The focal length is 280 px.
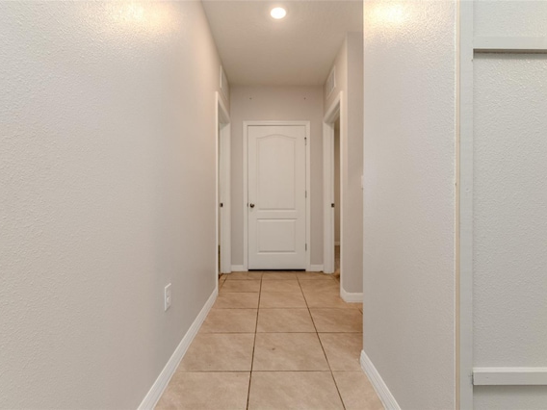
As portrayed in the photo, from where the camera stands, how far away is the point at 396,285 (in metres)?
1.18

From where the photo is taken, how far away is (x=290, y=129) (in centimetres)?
376

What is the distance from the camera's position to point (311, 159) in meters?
3.75

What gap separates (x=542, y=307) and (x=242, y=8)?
8.44 ft

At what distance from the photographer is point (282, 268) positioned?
12.5ft

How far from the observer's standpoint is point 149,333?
124 cm

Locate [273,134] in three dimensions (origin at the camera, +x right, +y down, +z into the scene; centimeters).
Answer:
(-1, -94, 376)

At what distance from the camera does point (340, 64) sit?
284 centimetres

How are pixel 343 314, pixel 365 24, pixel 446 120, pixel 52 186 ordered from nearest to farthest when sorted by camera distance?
pixel 52 186
pixel 446 120
pixel 365 24
pixel 343 314

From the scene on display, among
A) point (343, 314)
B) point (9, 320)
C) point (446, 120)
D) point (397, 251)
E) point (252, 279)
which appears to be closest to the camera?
point (9, 320)

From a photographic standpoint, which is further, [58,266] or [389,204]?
[389,204]

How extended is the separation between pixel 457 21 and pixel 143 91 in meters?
1.14

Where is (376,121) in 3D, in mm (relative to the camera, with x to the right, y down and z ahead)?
(506, -411, 1401)

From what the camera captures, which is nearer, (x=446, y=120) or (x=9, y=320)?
(x=9, y=320)

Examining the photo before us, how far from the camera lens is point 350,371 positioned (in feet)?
5.01

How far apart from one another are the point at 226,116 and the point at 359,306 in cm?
255

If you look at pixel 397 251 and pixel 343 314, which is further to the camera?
pixel 343 314

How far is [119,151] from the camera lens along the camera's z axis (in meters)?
1.00

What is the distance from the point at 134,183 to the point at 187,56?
3.71ft

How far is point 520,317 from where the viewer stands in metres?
0.81

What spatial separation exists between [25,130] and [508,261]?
1.28 m

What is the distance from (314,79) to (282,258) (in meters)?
2.33

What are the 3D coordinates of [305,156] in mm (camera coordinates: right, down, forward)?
(426, -644, 3760)
